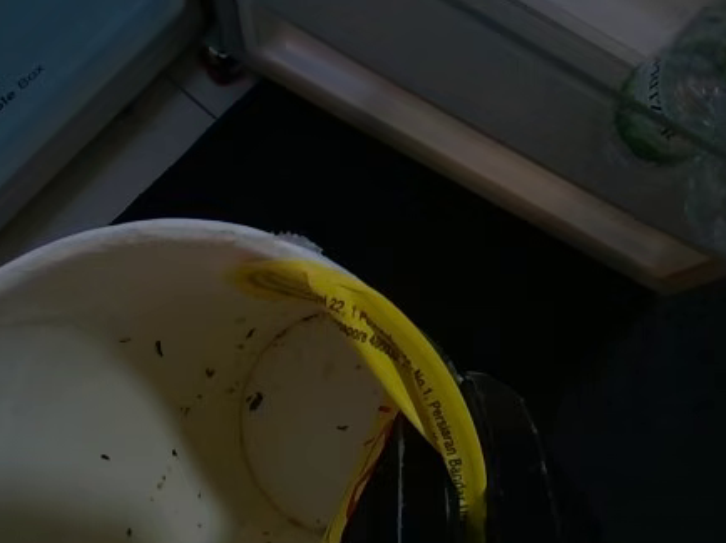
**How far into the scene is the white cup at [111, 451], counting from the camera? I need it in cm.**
12.3cm

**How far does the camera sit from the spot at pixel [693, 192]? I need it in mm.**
346mm

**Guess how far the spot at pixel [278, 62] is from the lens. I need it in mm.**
669mm

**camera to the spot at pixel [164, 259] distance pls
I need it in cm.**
8.1cm

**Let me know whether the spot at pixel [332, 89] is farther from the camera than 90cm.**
Nope

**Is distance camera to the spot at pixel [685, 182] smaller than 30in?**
Yep

